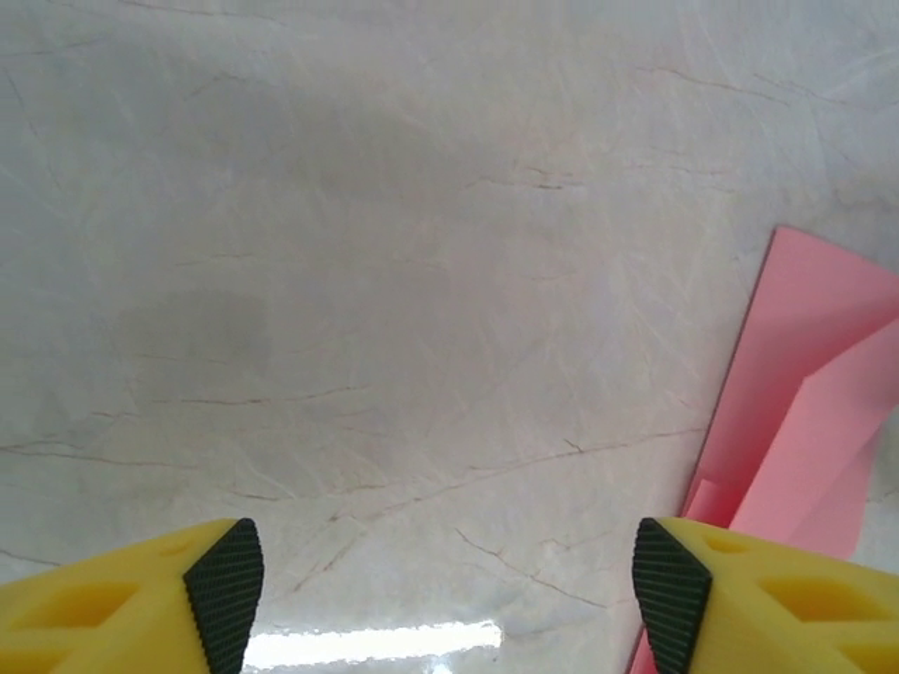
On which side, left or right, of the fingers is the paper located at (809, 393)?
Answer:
right
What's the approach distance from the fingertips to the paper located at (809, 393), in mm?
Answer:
100
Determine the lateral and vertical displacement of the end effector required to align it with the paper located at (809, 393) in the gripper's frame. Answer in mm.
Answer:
right: 132, then down: 32
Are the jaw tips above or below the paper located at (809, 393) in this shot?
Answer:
below
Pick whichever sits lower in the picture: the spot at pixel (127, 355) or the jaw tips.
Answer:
the jaw tips
